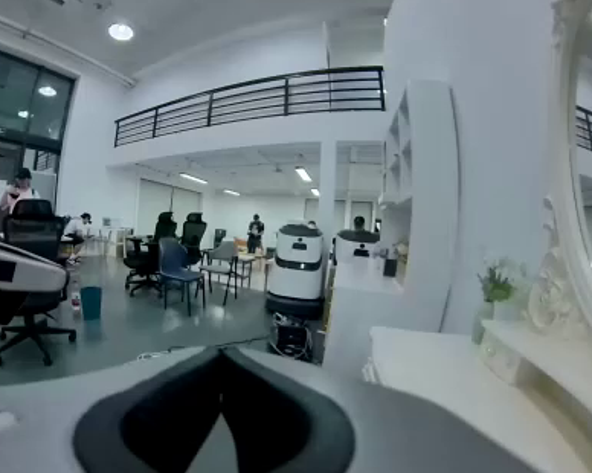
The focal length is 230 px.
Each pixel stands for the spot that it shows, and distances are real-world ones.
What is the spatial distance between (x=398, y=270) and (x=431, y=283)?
20.47 inches

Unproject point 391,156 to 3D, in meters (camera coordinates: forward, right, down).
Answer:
(1.896, 0.808, -0.645)

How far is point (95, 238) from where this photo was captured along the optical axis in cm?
374.3

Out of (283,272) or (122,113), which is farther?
(122,113)

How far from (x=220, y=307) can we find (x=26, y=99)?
5599 mm

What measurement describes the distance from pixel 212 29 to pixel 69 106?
359.5 cm

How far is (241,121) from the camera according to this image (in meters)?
3.649

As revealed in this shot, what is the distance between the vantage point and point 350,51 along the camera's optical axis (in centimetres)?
374.7

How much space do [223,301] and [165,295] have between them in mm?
830

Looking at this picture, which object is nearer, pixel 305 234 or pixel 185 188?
pixel 305 234

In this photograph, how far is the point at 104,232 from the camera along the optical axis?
13.199ft

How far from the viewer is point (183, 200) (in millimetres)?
5405

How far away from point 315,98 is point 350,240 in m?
2.472

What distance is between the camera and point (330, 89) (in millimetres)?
3527

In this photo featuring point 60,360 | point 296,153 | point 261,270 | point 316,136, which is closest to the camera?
point 60,360

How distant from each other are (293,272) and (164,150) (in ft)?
11.698

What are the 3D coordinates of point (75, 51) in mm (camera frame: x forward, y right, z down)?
(2491, -4206, -4049)

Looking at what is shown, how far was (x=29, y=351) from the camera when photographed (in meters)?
0.830

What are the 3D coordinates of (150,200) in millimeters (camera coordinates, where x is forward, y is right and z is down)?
(4926, -3602, -933)

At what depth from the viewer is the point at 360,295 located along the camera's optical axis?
1269 mm

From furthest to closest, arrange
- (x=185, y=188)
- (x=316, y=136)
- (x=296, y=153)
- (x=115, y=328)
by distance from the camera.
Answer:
(x=185, y=188) → (x=296, y=153) → (x=316, y=136) → (x=115, y=328)

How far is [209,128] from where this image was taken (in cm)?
374.3

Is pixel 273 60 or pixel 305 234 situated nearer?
pixel 305 234
